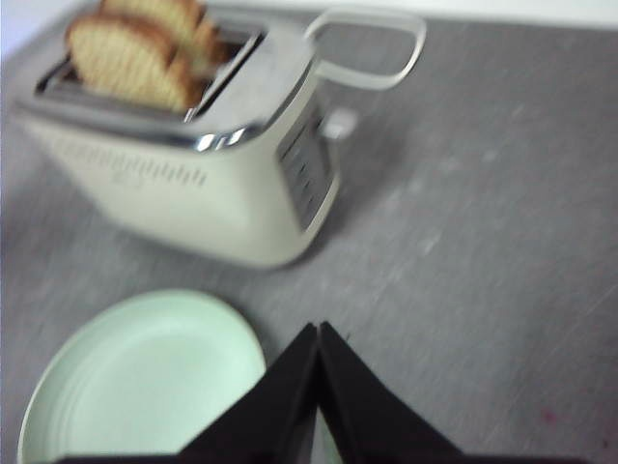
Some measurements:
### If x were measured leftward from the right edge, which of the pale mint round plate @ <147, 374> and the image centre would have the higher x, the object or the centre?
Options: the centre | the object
the object

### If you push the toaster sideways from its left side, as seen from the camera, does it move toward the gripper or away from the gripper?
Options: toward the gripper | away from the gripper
toward the gripper

